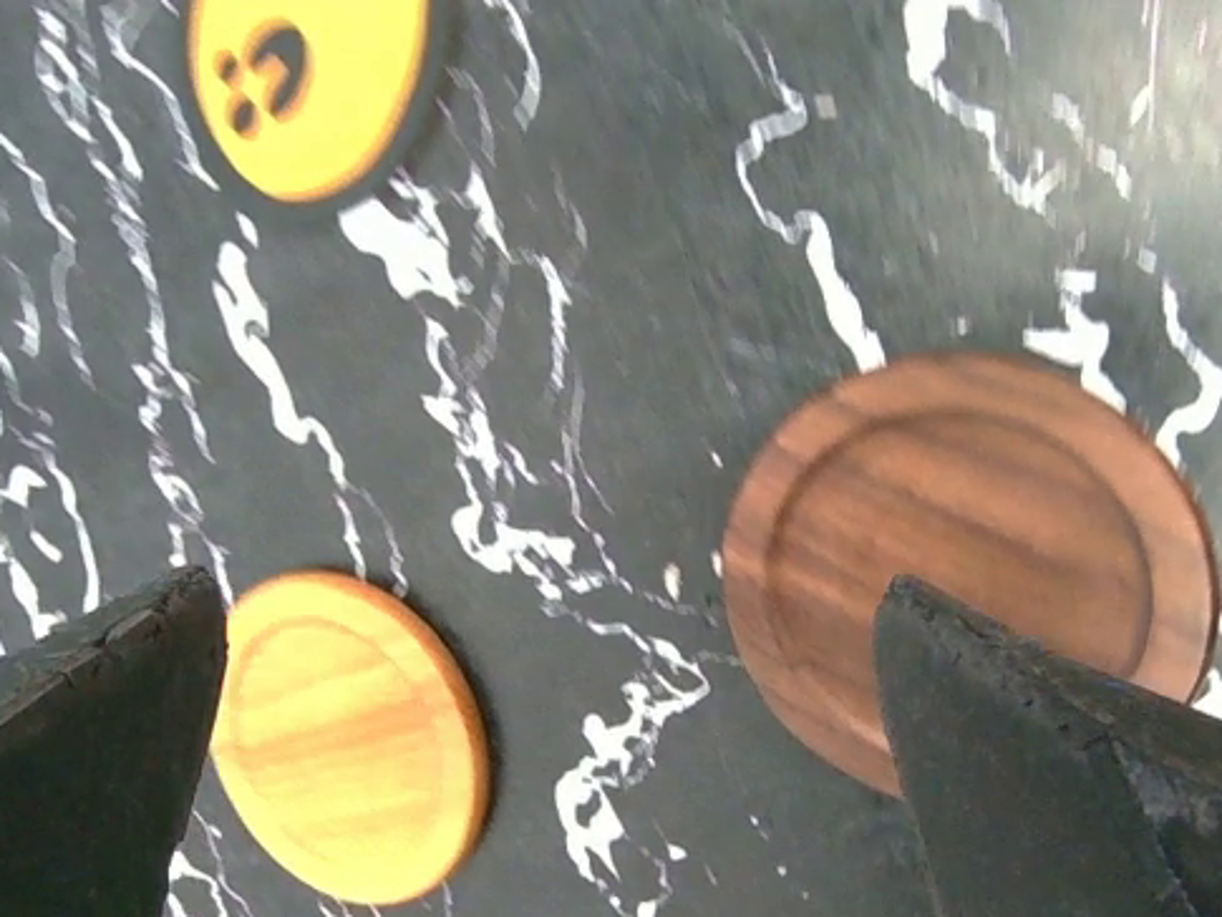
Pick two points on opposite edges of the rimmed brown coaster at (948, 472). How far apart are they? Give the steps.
Actual size: about 8.7 cm
Edges: (734, 630), (1182, 485)
Size in pixels = sqrt((1182 - 734)^2 + (630 - 485)^2) = 471 px
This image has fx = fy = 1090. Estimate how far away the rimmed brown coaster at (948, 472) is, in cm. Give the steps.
Depth = focal length * actual size / size in pixels = 1090 * 8.7 / 471 = 20.1 cm
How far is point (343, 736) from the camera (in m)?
0.28
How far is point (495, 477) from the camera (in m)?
0.26
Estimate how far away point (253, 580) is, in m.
0.30
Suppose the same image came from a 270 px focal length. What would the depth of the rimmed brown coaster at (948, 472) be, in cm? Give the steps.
Depth = focal length * actual size / size in pixels = 270 * 8.7 / 471 = 5.0 cm
